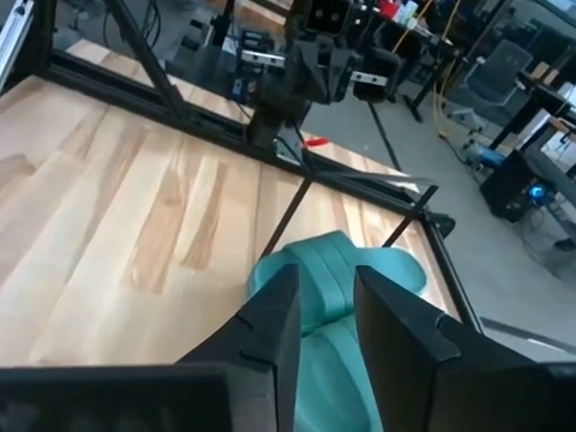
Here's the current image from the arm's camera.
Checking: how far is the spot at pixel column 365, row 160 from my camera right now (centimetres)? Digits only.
86.5

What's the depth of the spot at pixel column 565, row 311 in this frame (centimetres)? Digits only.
255.9

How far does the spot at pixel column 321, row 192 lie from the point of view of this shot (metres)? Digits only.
0.705

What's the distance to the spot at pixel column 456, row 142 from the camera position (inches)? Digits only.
166.8

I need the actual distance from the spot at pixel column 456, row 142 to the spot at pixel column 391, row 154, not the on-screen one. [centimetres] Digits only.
139.4

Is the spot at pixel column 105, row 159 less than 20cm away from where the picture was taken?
No.

